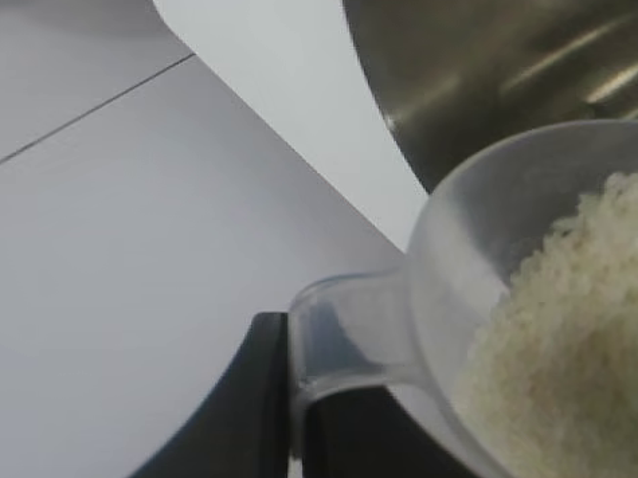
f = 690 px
How far do you reckon the surface at (145, 406) is from the surface at (97, 16), in meters?

0.510 m

From the camera's point of view, is the surface at (145, 406) or the surface at (520, 47) farther away?

the surface at (145, 406)

Okay, how far behind the surface at (400, 230) does the surface at (206, 42) sit, in meters?

0.079 m

For this photo, is the surface at (234, 152) or the surface at (97, 16) closer to the camera?

the surface at (234, 152)

In the actual world, the surface at (520, 47) is how far from the surface at (143, 128), in meters?

0.570 m

What distance separates the surface at (143, 128) from the camera, in meters?

0.730 m

Measure the straight-line distance from the surface at (234, 152) to the surface at (206, 42). (in meters)

0.156 m

